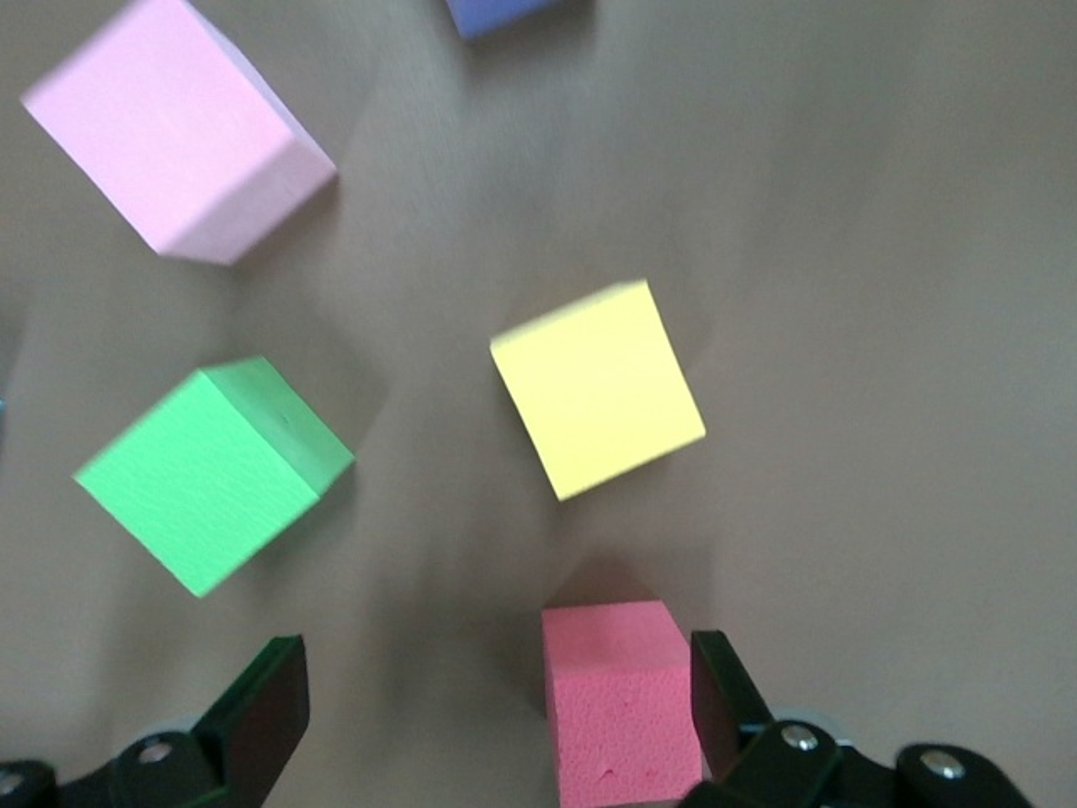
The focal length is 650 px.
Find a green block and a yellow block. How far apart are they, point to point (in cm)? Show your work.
Green block: pixel (229, 458), depth ≈ 22.7 cm
Yellow block: pixel (593, 377), depth ≈ 23.1 cm
Offset in the image plane ≈ 13.1 cm
Depth offset = 23.1 − 22.7 = 0.4 cm
Total distance = √(offset in the image plane² + depth offset²) = √(13.1² + 0.4²) = 13.1 cm
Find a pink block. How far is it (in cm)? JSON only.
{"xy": [159, 108], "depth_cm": 21.0}
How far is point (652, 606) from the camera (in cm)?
30.8
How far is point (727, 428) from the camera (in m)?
0.303
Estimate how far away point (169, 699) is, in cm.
30.6
